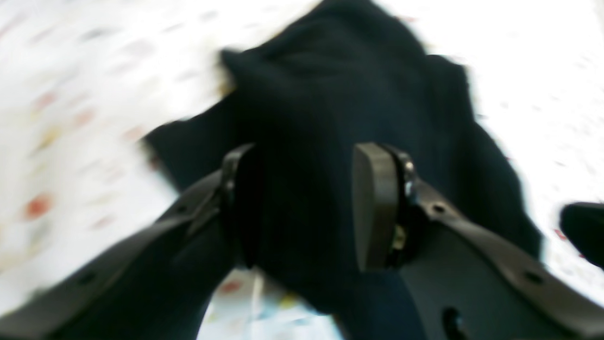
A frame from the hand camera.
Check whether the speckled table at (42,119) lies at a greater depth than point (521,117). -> No.
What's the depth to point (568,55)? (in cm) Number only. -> 41.9
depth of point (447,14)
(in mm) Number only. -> 347
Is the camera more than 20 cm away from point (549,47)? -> Yes.
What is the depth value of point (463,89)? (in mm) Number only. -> 286
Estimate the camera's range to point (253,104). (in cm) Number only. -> 20.5
